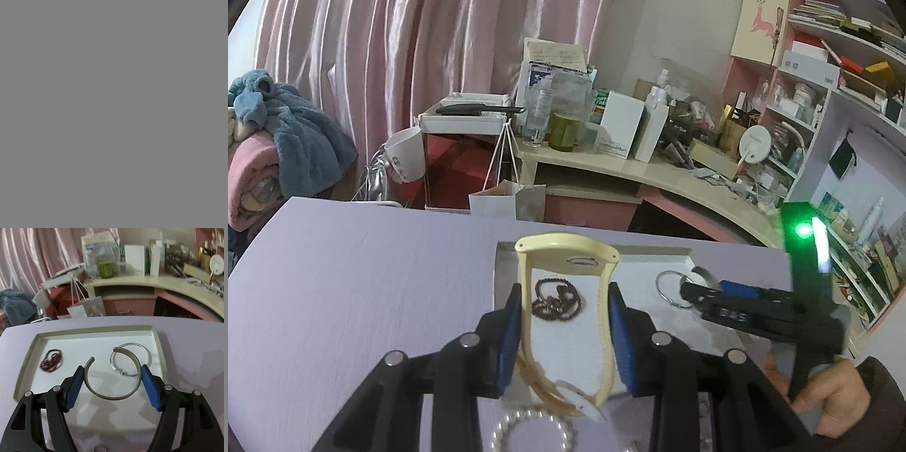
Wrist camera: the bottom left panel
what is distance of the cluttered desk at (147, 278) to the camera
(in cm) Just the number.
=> 48.9
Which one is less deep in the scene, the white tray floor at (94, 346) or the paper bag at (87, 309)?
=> white tray floor
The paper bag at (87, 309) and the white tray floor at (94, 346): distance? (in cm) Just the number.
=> 36.0
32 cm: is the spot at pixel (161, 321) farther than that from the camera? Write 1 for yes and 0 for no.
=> 0
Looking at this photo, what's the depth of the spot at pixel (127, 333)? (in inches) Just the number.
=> 8.8
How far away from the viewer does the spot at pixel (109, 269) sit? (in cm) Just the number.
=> 47.6
